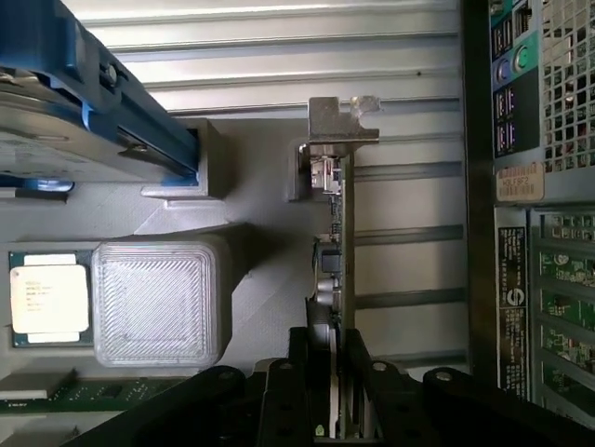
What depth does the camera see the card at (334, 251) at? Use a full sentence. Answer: In this image, the depth of the card at (334, 251) is roughly 5.9 inches.
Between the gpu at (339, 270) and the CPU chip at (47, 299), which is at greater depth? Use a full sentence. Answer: From the camera's viewpoint, the farther of the gpu at (339, 270) and the CPU chip at (47, 299) is the CPU chip.
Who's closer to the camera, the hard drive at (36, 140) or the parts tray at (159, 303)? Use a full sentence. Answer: Checking the hard drive at (36, 140) against the parts tray at (159, 303), the one with less depth is the parts tray.
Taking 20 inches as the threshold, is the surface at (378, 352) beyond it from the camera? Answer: no
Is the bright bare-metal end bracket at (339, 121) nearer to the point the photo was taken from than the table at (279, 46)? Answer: yes
